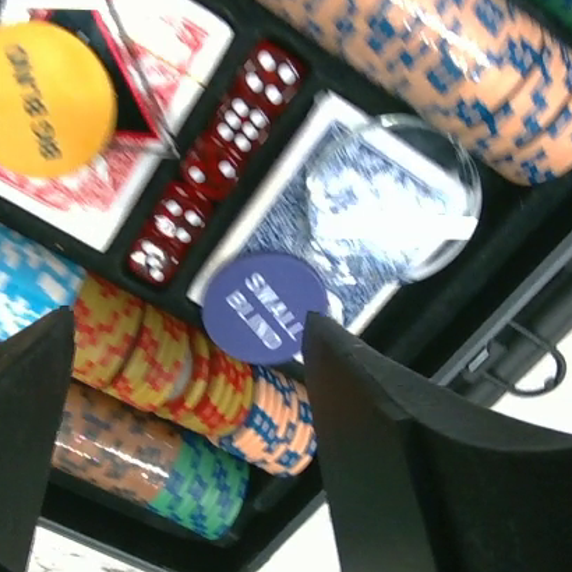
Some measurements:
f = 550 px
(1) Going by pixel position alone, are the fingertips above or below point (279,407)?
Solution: above
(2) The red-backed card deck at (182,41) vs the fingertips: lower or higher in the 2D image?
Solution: higher
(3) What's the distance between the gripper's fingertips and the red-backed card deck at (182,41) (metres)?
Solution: ~0.090 m
